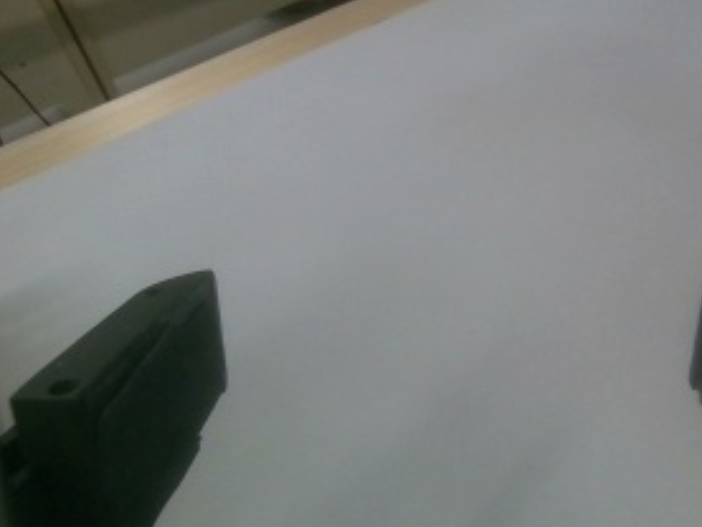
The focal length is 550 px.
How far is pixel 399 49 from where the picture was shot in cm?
42.3

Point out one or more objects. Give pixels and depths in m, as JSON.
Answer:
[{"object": "matte white table", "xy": [475, 211], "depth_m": 0.285}]

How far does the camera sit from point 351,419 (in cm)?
21.4

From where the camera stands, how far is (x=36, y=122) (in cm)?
134.1

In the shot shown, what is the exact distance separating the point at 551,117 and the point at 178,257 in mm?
235

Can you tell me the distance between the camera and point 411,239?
278 millimetres

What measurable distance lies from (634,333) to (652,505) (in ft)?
0.234

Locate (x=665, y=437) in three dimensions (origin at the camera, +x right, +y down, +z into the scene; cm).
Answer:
(11.4, 6.3, 18.9)

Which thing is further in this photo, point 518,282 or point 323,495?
point 518,282

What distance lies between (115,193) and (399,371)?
0.214 meters

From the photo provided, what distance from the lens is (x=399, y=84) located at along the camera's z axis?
0.385 m

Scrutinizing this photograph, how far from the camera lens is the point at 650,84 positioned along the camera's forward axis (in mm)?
346

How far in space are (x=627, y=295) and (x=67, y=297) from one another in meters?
0.267

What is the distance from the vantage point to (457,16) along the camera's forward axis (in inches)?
17.77

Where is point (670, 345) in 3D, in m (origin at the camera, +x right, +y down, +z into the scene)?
(0.131, 0.034, 0.213)

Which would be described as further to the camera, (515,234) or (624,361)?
(515,234)

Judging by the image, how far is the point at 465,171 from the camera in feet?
1.015
